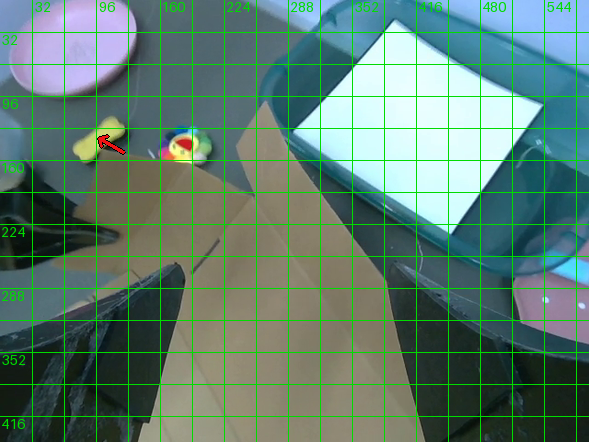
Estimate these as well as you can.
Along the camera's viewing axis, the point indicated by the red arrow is 49 centimeters out.
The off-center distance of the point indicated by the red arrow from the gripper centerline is 26 centimeters to the left.
